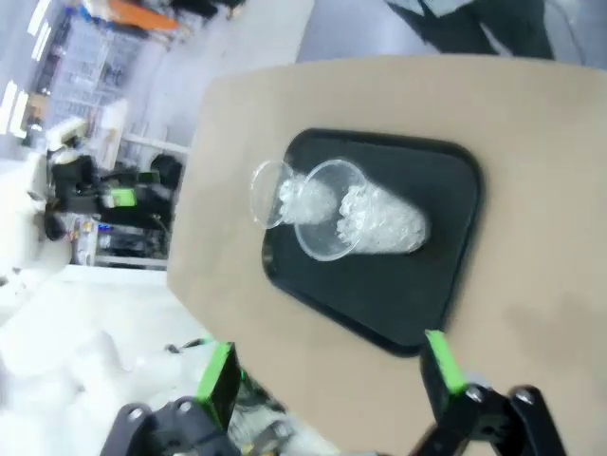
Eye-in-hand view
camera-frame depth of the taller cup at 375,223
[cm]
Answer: I'd estimate 31.9 cm.
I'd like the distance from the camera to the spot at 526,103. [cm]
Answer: 30.0 cm.
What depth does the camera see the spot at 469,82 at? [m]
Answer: Looks like 0.357 m.
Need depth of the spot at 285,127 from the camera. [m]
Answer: Maybe 0.658 m.
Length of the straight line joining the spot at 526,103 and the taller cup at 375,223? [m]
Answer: About 0.225 m, straight-line.
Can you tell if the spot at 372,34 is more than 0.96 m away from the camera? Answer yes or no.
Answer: yes
